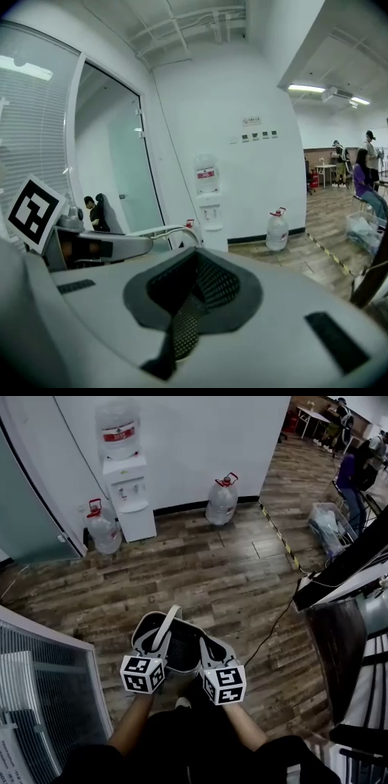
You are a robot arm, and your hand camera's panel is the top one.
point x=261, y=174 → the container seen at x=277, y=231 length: 0.7 m.
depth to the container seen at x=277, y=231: 1.1 m.
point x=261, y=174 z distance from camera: 1.3 m.
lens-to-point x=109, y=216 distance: 2.0 m.
